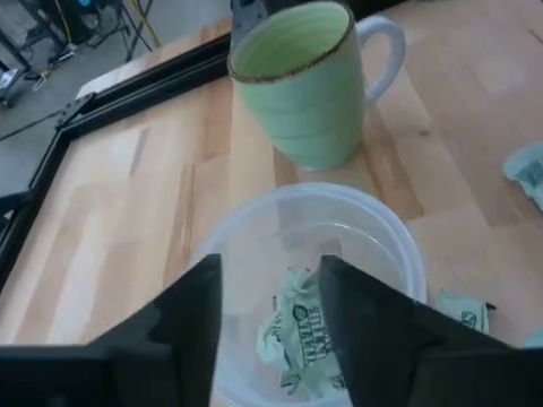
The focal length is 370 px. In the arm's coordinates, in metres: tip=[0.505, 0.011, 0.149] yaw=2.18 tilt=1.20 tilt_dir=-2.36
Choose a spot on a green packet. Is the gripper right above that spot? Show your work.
Green packet: pixel (298, 332)
Where the gripper would land: (325, 359)
Error right in the picture ≈ -0.010 m
Error up in the picture ≈ 0.012 m
Picture right, in the arm's axes = (cos(yaw), sin(yaw)) = (cos(2.18), sin(2.18)) = (-0.572, 0.820)
Picture up, in the arm's axes = (-sin(yaw), cos(yaw)) = (-0.820, -0.572)
Move = error right × picture right + error up × picture up = -0.010 × (-0.572, 0.820) + 0.012 × (-0.820, -0.572) = (-0.004, -0.015) m
Goal = tip + move = (0.505, 0.011) + (-0.004, -0.015) = (0.501, -0.004) m
Distance to move = √((-0.004)² + (-0.015)²) = 0.016 m
Lined up (within 0.02 m)? 0.016 < 0.02, so yes
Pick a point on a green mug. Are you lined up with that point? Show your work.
Green mug: pixel (303, 84)
Where the gripper would land: (325, 359)
Error right in the picture ≈ 0.024 m (measured parallel to the ground, though from here the point appears left of the landing spot)
Error up in the picture ≈ 0.148 m
Picture right, in the arm's axes = (cos(yaw), sin(yaw)) = (cos(2.18), sin(2.18)) = (-0.572, 0.820)
Picture up, in the arm's axes = (-sin(yaw), cos(yaw)) = (-0.820, -0.572)
Move = error right × picture right + error up × picture up = 0.024 × (-0.572, 0.820) + 0.148 × (-0.820, -0.572) = (-0.135, -0.065) m
Goal = tip + move = (0.505, 0.011) + (-0.135, -0.065) = (0.370, -0.054) m
Distance to move = √((-0.135)² + (-0.065)²) = 0.150 m
Lined up (within 0.02 m)? 0.150 ≥ 0.02, so no
